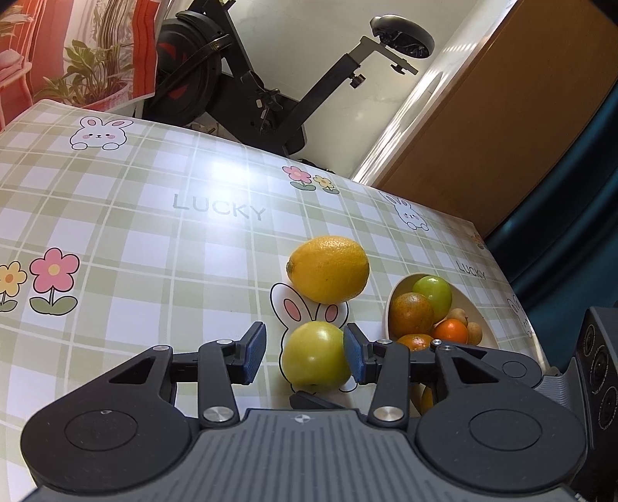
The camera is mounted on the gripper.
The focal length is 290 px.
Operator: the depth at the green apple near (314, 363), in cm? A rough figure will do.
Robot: 15 cm
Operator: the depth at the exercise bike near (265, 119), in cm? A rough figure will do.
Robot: 88 cm
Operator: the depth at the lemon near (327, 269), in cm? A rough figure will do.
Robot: 20 cm
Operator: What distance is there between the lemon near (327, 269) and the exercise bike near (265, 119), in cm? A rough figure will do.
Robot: 85 cm
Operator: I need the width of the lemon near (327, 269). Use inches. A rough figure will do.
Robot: 2 in
